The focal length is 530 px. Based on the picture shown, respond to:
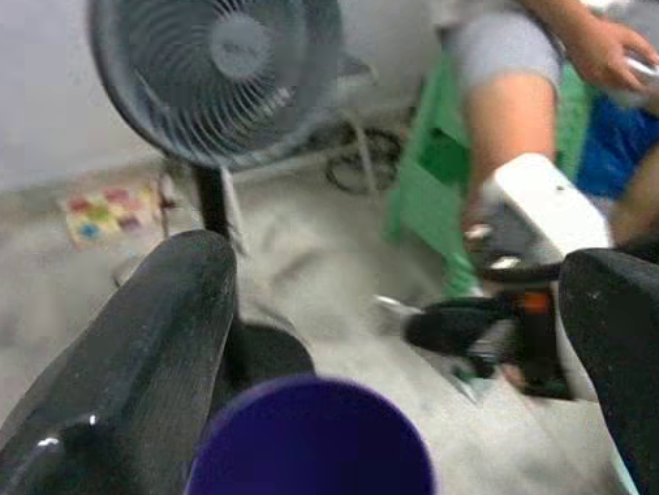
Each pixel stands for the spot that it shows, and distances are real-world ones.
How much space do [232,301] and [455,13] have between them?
92.6cm

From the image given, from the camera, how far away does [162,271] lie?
81 mm

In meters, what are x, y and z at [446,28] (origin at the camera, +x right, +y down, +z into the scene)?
(0.209, -0.394, 0.922)

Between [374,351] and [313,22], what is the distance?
67.8cm

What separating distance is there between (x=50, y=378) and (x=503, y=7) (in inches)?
37.04

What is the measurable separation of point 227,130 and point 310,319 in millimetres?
617

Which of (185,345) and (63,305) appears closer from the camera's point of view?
(185,345)

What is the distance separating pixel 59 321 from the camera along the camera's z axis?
1.075 metres

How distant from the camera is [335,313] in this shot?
1.126 m

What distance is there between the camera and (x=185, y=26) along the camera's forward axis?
19.61 inches

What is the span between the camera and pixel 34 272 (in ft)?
3.862

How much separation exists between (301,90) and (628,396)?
1.778 ft

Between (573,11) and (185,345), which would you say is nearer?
(185,345)

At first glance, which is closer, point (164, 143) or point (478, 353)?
point (478, 353)

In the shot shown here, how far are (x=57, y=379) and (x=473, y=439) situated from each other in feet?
3.165

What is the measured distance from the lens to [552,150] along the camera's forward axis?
2.501ft

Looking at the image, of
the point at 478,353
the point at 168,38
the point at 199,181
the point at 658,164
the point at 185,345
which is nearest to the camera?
the point at 185,345

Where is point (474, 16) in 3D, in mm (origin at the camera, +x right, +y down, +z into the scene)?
(247, -393, 870)

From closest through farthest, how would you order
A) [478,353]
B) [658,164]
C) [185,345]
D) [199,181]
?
[185,345]
[478,353]
[199,181]
[658,164]

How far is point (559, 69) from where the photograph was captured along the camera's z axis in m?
0.824

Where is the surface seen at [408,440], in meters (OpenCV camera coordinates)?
(0.094, 0.230, 0.628)

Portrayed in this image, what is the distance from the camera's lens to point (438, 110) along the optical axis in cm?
111.6

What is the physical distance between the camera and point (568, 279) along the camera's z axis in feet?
0.328
